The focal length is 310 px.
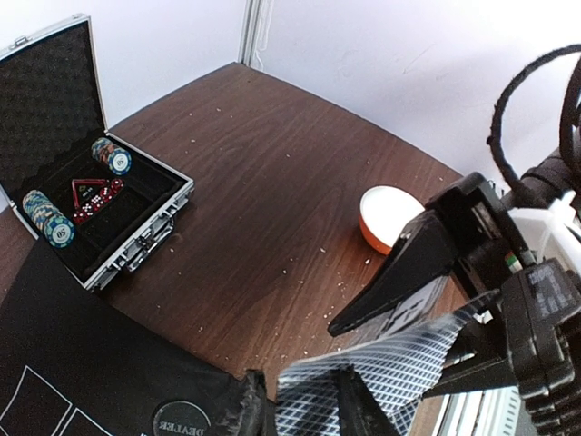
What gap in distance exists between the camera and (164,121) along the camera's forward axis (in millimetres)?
522

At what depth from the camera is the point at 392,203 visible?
1.507ft

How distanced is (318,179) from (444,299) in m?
0.284

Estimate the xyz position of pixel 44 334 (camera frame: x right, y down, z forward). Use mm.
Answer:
(-280, 119, 242)

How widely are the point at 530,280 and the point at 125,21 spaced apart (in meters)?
0.599

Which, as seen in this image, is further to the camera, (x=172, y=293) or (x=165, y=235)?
(x=165, y=235)

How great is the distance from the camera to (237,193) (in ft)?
1.492

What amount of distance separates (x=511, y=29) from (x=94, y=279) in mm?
800

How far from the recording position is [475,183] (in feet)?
0.372

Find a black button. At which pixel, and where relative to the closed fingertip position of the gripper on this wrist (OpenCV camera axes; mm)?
(182, 421), offset (-119, 144, 158)

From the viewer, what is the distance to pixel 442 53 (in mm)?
527

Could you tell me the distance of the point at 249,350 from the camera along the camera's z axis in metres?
0.325

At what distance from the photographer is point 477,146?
0.616 m

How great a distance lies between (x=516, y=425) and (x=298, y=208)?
0.485 meters

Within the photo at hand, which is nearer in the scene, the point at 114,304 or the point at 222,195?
the point at 114,304

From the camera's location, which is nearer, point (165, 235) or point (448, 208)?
point (448, 208)

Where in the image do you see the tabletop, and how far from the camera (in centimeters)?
[273, 182], 48.6 centimeters

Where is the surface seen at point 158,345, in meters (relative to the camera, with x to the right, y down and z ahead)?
(-0.146, 0.123, 0.279)

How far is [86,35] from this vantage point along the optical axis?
0.939 ft
